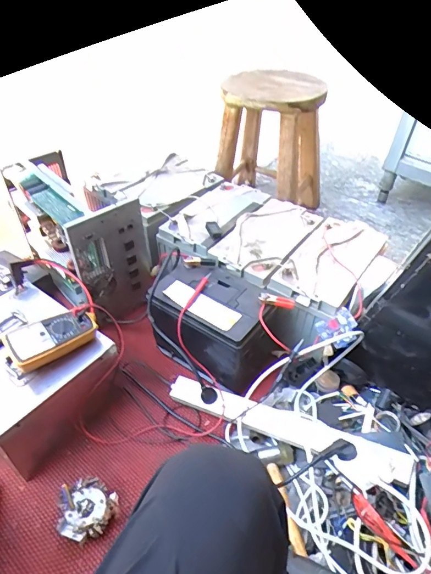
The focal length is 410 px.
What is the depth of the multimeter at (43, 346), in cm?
80.4
